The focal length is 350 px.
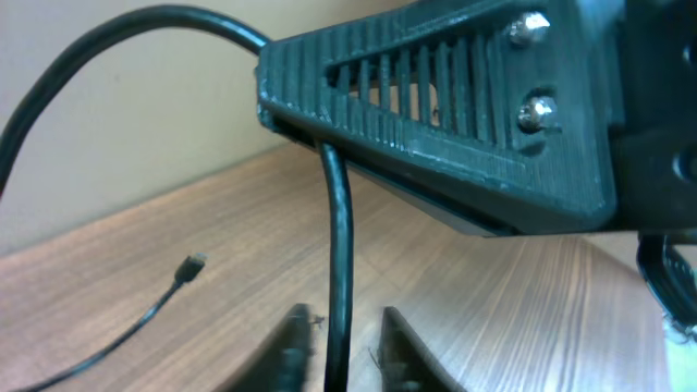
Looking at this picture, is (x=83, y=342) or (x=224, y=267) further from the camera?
(x=224, y=267)

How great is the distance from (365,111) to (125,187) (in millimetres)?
538

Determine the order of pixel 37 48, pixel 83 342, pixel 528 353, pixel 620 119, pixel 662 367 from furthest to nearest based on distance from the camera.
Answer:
1. pixel 662 367
2. pixel 528 353
3. pixel 83 342
4. pixel 37 48
5. pixel 620 119

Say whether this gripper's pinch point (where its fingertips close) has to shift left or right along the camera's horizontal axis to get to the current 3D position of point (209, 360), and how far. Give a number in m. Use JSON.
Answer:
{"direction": "left", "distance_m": 0.157}

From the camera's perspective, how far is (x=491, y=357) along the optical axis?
0.504 m

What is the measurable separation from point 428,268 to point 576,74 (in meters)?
0.555

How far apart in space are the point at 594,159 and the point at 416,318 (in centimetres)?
48.6

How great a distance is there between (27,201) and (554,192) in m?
0.539

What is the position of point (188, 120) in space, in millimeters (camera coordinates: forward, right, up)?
(524, -239, 114)

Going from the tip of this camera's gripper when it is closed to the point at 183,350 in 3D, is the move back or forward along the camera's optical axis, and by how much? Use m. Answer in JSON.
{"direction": "forward", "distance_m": 0.302}

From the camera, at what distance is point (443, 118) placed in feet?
0.273

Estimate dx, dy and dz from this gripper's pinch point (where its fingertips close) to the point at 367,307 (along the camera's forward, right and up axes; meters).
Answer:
(0.413, 0.028, -0.126)

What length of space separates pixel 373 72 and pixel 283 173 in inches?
24.10

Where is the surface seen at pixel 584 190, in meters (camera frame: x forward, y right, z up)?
(0.071, 0.048, 0.001)

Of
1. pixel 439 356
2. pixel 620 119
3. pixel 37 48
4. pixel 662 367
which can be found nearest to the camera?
pixel 620 119

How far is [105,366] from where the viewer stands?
0.364 meters

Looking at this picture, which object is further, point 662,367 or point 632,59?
point 662,367

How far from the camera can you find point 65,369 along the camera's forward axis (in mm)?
353

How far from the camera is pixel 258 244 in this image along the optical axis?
1.770 feet

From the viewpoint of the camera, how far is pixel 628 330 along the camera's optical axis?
0.624 m

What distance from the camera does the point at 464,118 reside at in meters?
0.082

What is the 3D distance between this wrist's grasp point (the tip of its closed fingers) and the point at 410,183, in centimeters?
4.1

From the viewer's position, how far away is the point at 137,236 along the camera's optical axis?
1.601 feet

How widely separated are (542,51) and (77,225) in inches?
22.65

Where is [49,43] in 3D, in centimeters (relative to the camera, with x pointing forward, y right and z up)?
(34.0, -29.2, 15.0)

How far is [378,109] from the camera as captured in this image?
0.254 ft

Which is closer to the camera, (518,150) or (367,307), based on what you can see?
(518,150)
